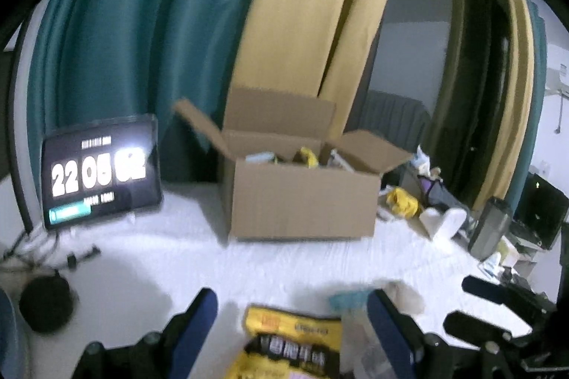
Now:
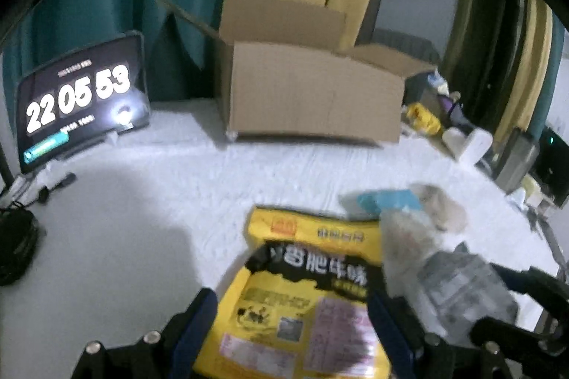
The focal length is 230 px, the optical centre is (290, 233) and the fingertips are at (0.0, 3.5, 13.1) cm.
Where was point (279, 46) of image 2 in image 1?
[272, 165]
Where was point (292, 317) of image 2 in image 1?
out of view
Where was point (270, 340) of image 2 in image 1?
out of view
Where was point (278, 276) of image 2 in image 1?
[265, 357]
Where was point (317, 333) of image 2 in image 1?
out of view
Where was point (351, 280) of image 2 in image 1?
[313, 362]
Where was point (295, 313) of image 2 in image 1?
out of view
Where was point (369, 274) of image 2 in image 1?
[327, 358]
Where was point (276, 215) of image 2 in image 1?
[265, 312]
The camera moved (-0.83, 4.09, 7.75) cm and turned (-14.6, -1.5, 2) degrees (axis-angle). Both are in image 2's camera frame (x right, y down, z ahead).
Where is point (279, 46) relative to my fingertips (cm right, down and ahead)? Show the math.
Same point in image 1: (272, 165)
Lens distortion: too large to triangulate
Depth by eye ≈ 19.3 cm
Right of the camera ≈ -1.2 cm
Down from the camera ≈ -20.9 cm
From the fingertips = (right, down, depth) - fingertips = (-1.2, -20.9, 19.3) - (0.0, 3.5, 13.1) = (-1.2, -24.4, 6.2) cm
Between the fingers? no
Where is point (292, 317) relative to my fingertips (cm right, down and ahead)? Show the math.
Same point in image 1: out of view, so can't triangulate
Depth by eye ≈ 12.5 cm
Right of the camera ≈ 0.1 cm
Down from the camera ≈ 4.8 cm
From the fingertips = (right, down, depth) - fingertips = (0.1, 4.8, 12.5) - (0.0, 3.5, 13.1) = (0.1, 1.3, -0.6) cm
Between the fingers? maybe
